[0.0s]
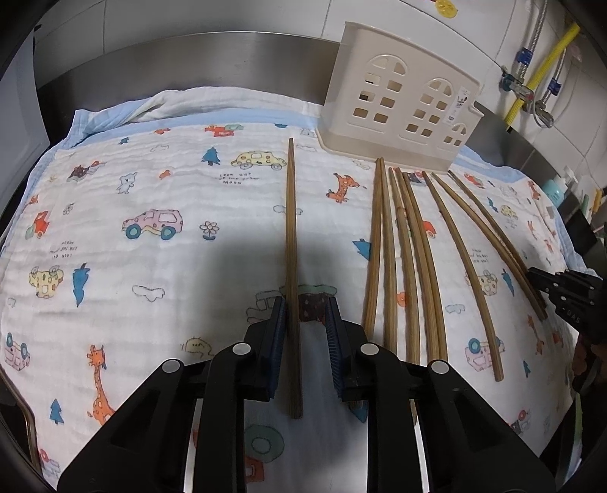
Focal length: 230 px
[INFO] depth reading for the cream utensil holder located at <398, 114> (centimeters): 19.7
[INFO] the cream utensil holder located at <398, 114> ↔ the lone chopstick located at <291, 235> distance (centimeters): 16.8
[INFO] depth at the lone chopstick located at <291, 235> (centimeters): 15.9
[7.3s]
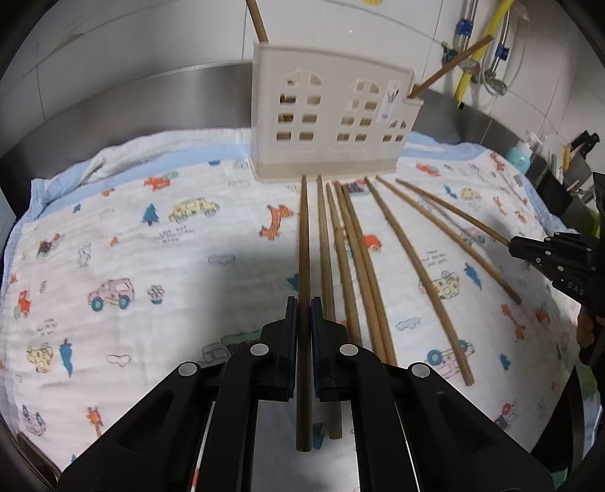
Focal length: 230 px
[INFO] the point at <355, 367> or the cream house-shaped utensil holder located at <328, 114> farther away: cream house-shaped utensil holder located at <328, 114>
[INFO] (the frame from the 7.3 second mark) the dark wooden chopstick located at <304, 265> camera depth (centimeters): 17.9
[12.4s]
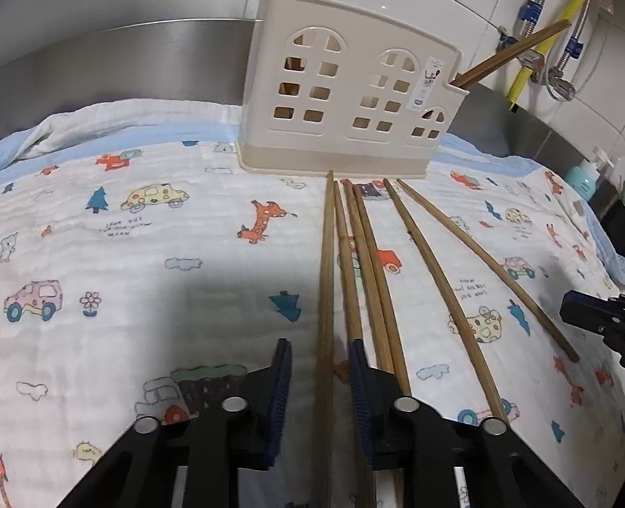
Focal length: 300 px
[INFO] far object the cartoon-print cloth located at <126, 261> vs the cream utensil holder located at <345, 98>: cream utensil holder
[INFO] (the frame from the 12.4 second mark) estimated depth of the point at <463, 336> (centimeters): 16.2
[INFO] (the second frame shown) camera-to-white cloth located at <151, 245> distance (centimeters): 17.0
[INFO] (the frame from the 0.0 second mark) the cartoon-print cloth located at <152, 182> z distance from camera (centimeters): 16.4
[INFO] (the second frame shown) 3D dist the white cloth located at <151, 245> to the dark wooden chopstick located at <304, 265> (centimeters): 13.2
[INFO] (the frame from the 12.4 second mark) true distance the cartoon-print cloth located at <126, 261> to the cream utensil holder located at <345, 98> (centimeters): 18.4
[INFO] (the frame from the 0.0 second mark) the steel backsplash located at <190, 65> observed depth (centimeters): 20.7
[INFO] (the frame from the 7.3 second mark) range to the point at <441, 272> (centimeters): 19.1
